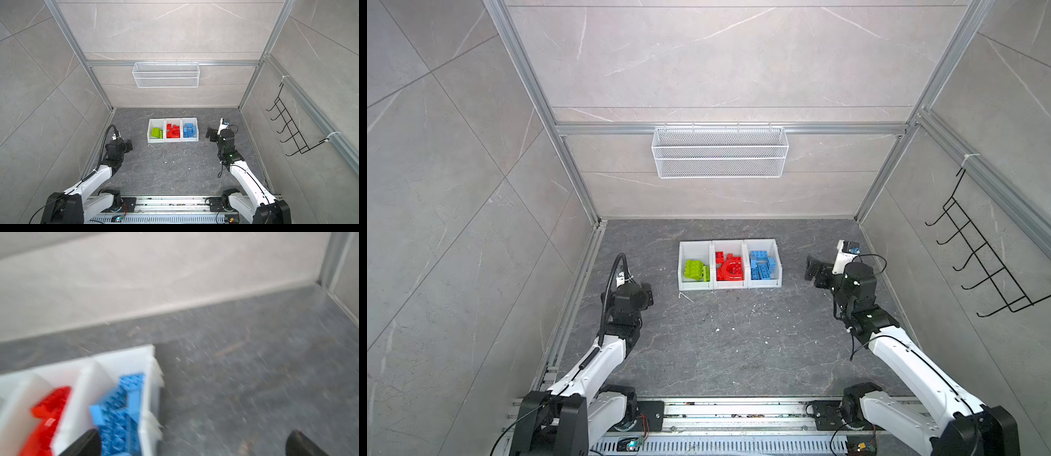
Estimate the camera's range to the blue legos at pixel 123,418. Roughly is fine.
That's 31 centimeters.
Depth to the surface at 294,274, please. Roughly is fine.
It's about 47 centimeters away.
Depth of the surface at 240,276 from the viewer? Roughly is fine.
Its depth is about 48 centimeters.
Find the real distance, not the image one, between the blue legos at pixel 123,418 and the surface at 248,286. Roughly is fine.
The distance is about 42 centimeters.
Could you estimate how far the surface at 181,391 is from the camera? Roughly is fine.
36 centimeters from the camera.
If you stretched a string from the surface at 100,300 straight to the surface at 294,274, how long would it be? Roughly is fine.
About 54 centimeters.
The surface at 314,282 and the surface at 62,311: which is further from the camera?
The surface at 62,311 lies farther out.
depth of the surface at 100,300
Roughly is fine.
Approximately 55 centimeters.
